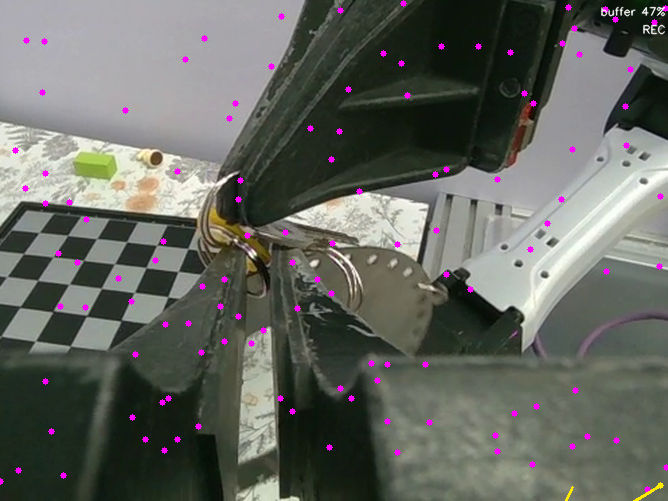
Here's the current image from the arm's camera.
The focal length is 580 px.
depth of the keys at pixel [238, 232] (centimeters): 14
